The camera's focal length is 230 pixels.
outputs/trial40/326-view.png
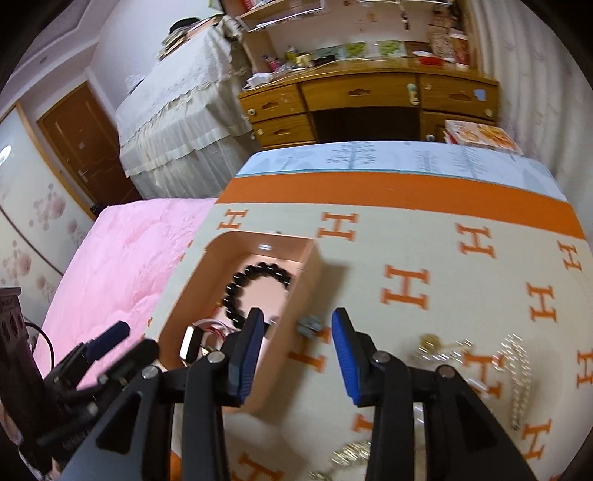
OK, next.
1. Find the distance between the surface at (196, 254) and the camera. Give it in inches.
approx. 13.1 inches
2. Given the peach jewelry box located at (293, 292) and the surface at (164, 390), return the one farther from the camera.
the peach jewelry box located at (293, 292)
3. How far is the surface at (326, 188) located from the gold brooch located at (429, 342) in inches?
approx. 10.0 inches
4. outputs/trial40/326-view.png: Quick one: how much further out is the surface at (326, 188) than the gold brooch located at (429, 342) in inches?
approx. 6.6 inches
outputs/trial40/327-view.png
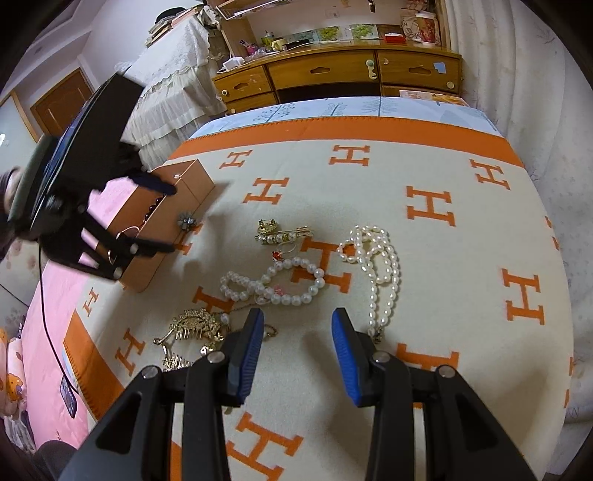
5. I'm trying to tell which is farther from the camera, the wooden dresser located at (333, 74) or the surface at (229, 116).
the wooden dresser located at (333, 74)
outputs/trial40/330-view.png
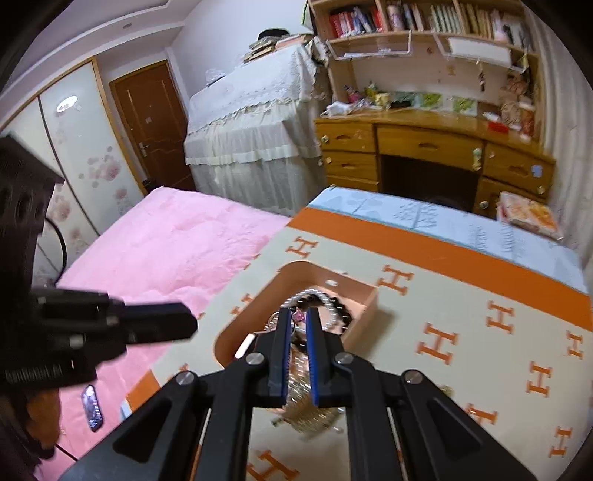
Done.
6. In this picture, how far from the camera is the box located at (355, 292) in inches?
approx. 10.9 inches
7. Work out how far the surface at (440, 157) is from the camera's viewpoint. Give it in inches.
approx. 29.4 inches
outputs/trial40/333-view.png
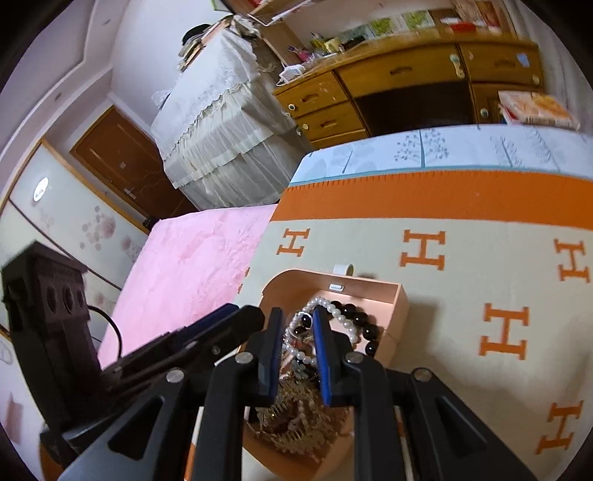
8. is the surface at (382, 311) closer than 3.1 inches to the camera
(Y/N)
N
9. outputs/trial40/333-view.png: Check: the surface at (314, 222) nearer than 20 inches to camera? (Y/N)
Y
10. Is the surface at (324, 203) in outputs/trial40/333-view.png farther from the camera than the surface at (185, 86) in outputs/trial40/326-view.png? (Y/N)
N
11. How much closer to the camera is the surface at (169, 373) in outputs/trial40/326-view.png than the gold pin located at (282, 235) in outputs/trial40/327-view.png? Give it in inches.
5.1 inches
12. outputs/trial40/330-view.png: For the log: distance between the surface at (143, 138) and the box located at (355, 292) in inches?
approx. 129.1 inches
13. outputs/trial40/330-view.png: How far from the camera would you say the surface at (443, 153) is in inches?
approx. 28.6 inches
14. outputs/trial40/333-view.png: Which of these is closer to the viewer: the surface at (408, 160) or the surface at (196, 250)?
the surface at (408, 160)
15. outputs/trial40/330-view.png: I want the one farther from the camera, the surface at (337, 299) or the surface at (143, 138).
the surface at (143, 138)
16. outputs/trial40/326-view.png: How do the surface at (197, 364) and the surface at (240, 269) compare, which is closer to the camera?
the surface at (197, 364)
